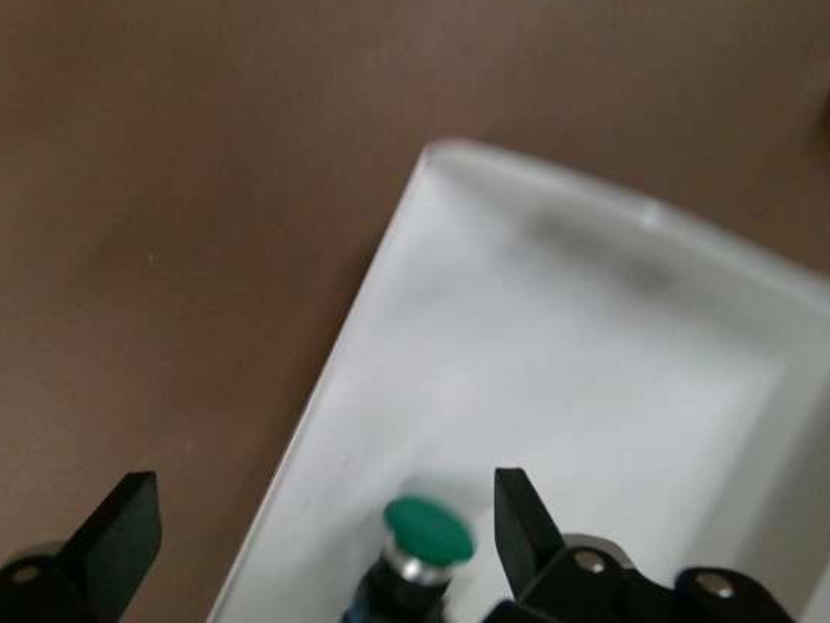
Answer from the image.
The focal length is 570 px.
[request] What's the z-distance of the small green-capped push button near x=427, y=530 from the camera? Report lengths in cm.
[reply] 23.9
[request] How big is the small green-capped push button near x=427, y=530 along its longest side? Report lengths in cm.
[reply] 4.0
